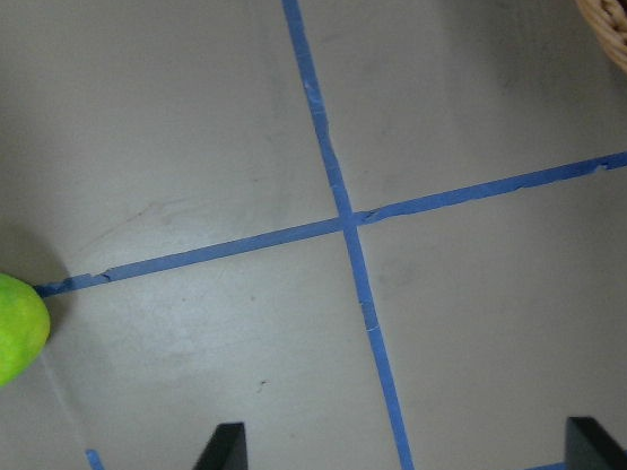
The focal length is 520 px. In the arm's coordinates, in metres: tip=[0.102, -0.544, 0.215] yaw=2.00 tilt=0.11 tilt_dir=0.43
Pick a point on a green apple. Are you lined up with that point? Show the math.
Green apple: pixel (24, 311)
Spot straight below the gripper: (382, 261)
Gap right in the picture: about -0.242 m
Gap up in the picture: about -0.021 m
Picture right, in the arm's axes = (cos(yaw), sin(yaw)) = (cos(2.00), sin(2.00)) = (-0.416, 0.909)
Picture up, in the arm's axes = (-sin(yaw), cos(yaw)) = (-0.909, -0.416)
Move = gap right * picture right + gap up * picture up = -0.242 * (-0.416, 0.909) + (-0.021) * (-0.909, -0.416) = (0.120, -0.211) m
Goal = tip + move = (0.102, -0.544) + (0.120, -0.211) = (0.222, -0.755) m
Length of the move = sqrt(0.120^2 + (-0.211)^2) = 0.243 m
Lined up (within 0.02 m)? 0.243 >= 0.02, so no
